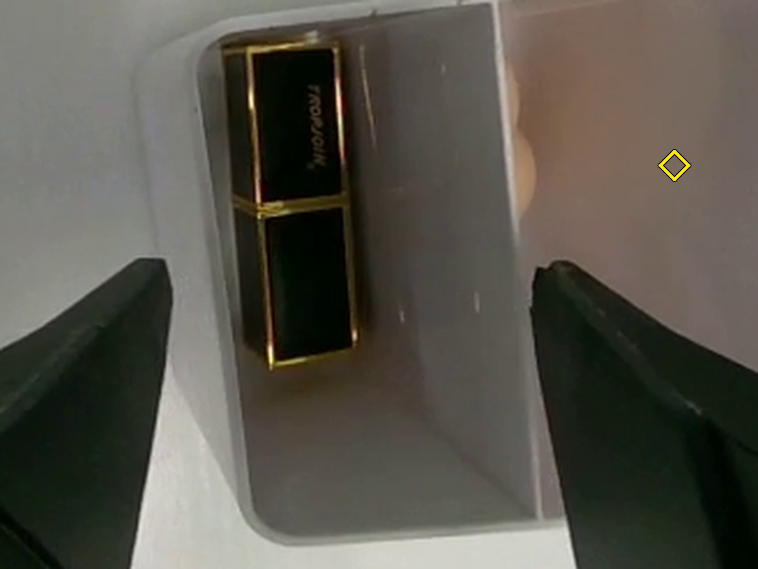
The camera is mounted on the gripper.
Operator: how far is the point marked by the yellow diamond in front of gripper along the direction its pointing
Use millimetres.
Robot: Approximately 38 millimeters.
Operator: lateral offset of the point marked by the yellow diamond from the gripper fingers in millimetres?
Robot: Right 66 millimeters.
